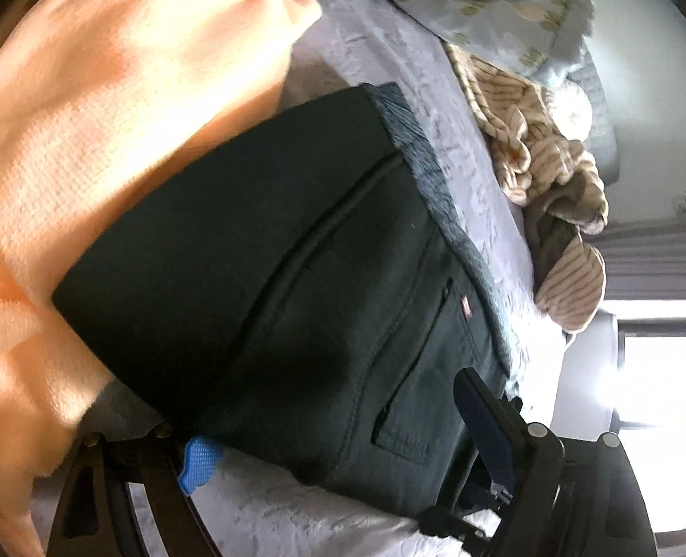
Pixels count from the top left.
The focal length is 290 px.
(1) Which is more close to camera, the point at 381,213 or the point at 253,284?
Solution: The point at 253,284.
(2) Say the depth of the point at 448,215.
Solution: Approximately 17.6cm.
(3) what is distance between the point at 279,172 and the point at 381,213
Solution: Approximately 5.3cm.
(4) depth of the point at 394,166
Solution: Approximately 14.2cm.
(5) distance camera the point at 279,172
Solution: Approximately 9.8cm.
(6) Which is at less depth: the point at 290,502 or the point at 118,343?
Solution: The point at 118,343.
